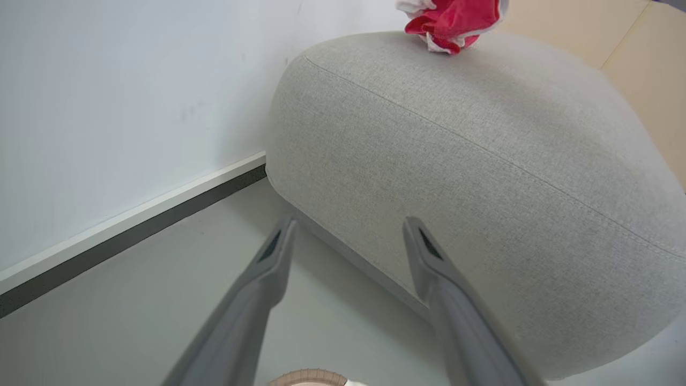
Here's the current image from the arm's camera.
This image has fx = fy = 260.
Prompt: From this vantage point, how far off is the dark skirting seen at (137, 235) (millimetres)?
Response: approximately 419 mm

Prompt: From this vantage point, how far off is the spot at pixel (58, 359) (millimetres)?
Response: approximately 295 mm

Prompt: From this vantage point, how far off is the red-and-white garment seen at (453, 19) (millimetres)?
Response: approximately 313 mm

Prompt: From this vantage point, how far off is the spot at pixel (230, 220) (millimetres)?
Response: approximately 489 mm

